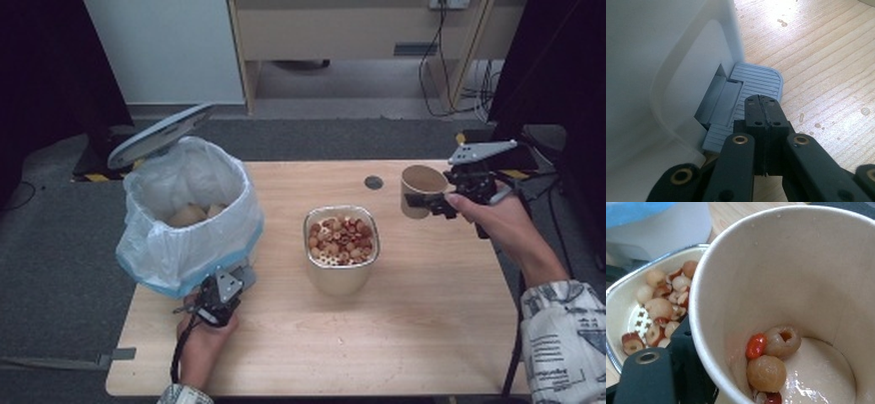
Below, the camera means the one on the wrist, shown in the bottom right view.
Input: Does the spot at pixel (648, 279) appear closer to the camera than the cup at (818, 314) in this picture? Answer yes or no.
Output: no
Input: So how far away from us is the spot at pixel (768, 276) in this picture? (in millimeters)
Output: 123mm
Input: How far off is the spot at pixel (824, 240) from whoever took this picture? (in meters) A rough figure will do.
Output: 0.10m
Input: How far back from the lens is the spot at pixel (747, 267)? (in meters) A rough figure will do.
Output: 0.10m
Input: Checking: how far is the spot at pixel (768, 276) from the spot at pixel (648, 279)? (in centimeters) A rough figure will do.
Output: 19cm
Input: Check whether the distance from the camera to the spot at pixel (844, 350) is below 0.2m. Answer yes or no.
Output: yes
